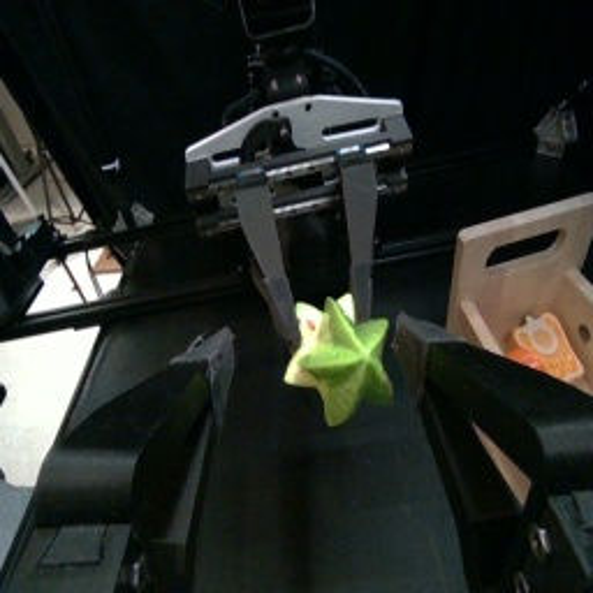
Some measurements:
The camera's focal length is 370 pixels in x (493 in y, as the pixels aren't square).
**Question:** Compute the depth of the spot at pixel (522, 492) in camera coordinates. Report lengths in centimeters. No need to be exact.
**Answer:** Looks like 29 centimeters.

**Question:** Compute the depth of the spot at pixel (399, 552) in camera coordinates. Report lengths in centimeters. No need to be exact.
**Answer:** Looks like 30 centimeters.

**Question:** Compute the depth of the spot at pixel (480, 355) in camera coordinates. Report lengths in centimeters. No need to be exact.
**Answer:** Looks like 11 centimeters.

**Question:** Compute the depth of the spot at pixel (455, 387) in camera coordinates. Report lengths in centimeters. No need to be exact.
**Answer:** Looks like 10 centimeters.

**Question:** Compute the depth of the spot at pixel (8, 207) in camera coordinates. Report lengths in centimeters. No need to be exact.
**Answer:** Looks like 304 centimeters.

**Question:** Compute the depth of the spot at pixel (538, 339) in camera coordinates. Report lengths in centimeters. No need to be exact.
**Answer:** Looks like 35 centimeters.

